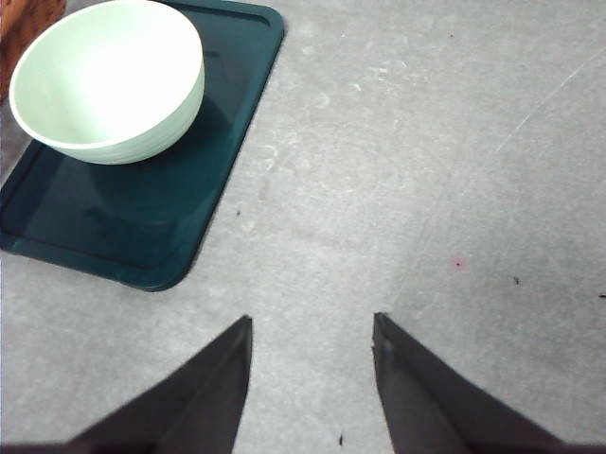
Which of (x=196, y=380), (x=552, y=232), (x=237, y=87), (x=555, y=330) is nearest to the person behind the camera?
(x=196, y=380)

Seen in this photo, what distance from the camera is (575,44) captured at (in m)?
0.357

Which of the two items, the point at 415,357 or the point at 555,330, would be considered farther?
the point at 555,330

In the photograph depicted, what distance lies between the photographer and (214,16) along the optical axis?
0.394m

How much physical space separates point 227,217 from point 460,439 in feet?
0.867

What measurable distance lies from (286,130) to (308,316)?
0.150m

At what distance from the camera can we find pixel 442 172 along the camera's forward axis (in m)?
0.317

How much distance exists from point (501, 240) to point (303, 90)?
0.194 m

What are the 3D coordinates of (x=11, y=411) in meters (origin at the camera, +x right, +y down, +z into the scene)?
(-0.189, 0.117, 0.269)

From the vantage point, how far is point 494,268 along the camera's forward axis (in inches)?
11.25

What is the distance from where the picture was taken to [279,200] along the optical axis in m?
0.317

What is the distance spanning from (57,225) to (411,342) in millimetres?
300

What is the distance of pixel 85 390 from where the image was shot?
0.892ft

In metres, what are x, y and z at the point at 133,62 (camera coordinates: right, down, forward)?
(-0.142, -0.130, 0.343)

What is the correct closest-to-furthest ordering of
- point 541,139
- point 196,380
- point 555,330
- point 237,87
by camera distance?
point 196,380 < point 555,330 < point 541,139 < point 237,87

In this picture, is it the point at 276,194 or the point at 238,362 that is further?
the point at 276,194

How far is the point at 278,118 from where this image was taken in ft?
1.139

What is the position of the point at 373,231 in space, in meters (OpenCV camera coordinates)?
(0.044, 0.004, 0.302)

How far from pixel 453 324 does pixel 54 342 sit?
0.856 ft

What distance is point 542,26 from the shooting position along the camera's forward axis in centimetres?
36.7

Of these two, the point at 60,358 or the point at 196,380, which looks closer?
the point at 196,380

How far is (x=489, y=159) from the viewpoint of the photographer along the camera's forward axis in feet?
1.047

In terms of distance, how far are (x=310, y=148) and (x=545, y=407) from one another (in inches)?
9.09
